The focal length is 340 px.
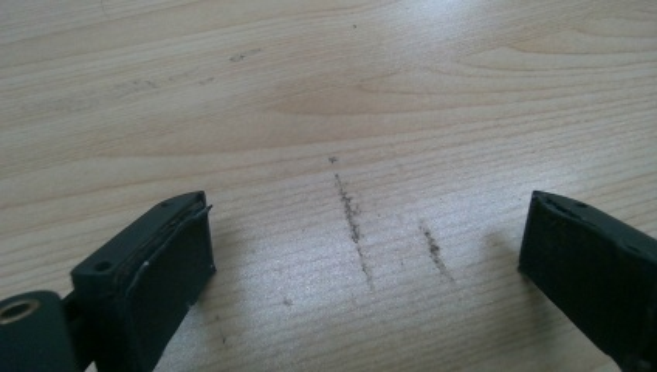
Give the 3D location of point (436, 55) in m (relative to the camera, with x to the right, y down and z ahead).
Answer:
(0.042, -0.050, 0.128)

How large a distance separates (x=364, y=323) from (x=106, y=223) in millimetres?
83

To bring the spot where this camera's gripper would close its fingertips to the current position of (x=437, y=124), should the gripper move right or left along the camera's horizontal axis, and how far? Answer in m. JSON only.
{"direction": "right", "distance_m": 0.028}

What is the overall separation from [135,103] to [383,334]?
11.3 cm

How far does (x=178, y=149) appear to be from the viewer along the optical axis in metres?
0.112

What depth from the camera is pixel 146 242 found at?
6.3 centimetres

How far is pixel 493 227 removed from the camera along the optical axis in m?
0.101

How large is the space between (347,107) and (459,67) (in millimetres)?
46

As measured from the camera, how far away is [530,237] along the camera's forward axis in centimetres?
8.1

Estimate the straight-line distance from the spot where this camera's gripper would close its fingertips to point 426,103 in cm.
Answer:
4.4

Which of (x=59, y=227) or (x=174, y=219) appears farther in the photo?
(x=59, y=227)

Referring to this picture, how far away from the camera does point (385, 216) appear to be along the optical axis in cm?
10.3

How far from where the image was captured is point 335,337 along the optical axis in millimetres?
89

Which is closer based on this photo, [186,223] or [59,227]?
[186,223]

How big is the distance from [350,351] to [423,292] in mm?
26

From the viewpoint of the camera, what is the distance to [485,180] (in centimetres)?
10.8

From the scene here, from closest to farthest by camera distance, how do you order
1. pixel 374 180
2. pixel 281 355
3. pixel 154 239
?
1. pixel 154 239
2. pixel 281 355
3. pixel 374 180

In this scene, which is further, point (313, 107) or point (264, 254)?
point (313, 107)

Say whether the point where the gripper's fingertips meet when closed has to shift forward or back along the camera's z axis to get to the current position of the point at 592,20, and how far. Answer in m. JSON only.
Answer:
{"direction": "forward", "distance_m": 0.023}

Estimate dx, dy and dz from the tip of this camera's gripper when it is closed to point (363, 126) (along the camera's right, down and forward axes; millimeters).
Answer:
(2, -27, 3)

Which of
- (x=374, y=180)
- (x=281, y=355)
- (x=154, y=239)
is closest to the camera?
(x=154, y=239)

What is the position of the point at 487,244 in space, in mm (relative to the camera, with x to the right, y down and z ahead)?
(48, 17, 99)

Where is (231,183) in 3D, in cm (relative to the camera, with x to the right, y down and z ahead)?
(-3.0, -0.1, 10.7)

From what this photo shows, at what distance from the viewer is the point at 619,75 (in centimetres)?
12.4

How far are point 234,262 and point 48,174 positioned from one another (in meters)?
0.070

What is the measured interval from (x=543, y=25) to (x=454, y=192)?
87mm

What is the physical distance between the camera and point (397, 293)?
3.69 inches
